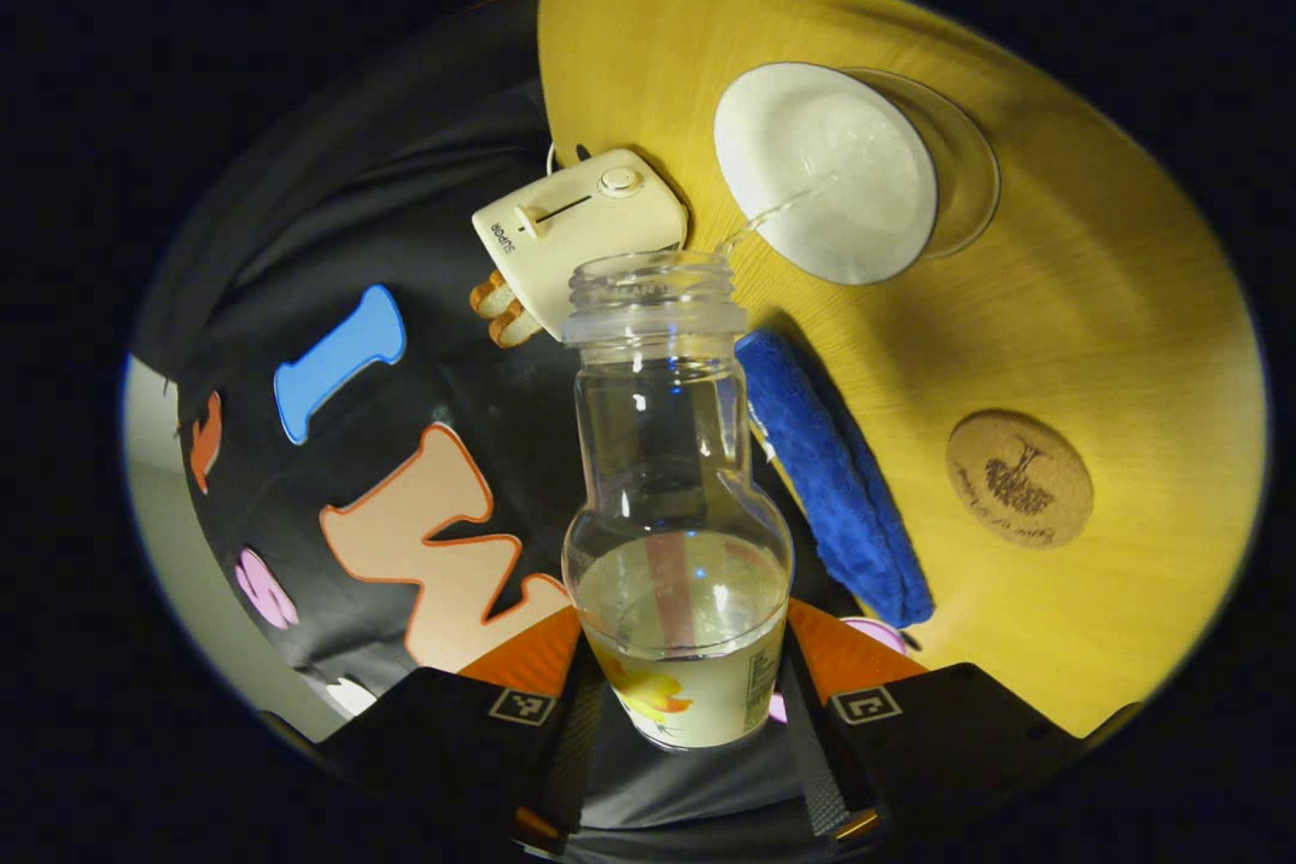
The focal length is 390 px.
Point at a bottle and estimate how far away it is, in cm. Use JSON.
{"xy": [678, 548], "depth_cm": 8.2}
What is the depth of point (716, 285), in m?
0.077
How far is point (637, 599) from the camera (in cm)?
8.2
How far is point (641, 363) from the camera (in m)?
0.076
